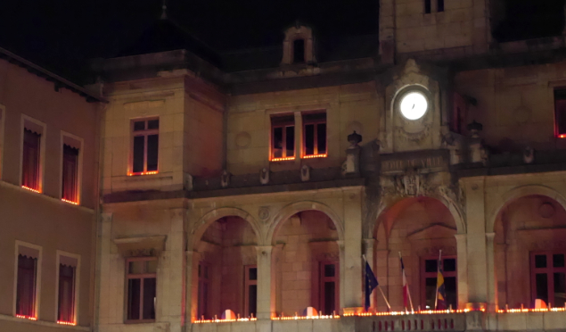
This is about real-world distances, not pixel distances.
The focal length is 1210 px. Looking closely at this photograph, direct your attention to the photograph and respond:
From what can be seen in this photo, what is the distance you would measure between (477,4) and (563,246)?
921 centimetres

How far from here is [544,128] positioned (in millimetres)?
42684

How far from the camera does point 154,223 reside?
1750 inches

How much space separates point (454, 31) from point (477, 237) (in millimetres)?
8168

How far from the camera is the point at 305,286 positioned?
44782 mm

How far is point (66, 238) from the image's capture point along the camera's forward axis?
1709 inches

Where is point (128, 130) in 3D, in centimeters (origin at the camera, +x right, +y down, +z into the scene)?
(-583, -133, 4563)

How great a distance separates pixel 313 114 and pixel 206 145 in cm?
424

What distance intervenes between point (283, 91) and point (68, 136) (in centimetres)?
829

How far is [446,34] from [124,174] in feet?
42.8

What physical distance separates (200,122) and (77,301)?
8074 millimetres

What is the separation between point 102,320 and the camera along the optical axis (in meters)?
44.3

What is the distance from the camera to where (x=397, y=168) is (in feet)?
137

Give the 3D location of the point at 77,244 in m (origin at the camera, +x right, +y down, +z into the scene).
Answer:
(-7.51, 2.84, 43.97)

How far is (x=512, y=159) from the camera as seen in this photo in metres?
40.4

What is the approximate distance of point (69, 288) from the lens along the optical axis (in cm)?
4361

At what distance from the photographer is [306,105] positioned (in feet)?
150

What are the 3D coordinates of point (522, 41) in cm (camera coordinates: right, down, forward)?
(845, -438, 4258)
